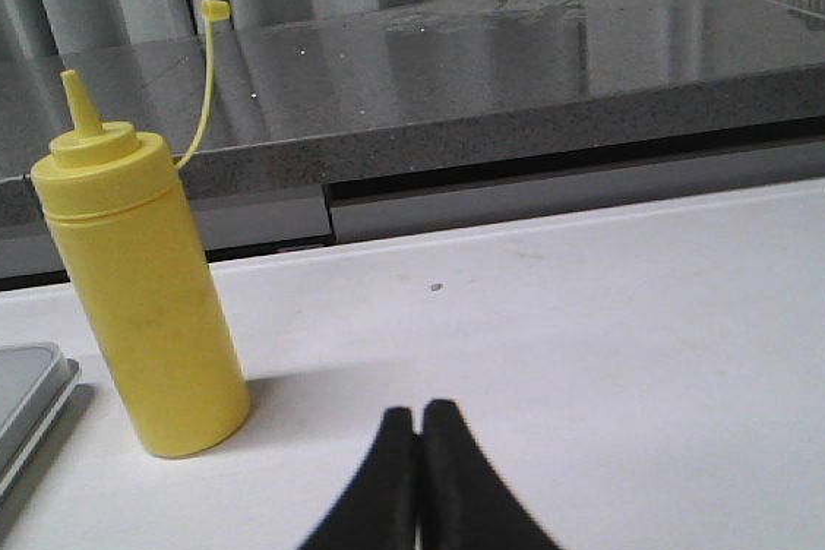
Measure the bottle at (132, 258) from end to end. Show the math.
True size ≈ 19.7 cm
Opposite edges: (69, 71), (198, 449)
Size in pixels = √((198 − 69)² + (449 − 71)²) = 399 px
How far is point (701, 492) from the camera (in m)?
0.320
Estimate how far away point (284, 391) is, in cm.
43.0
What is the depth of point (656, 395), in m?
0.380
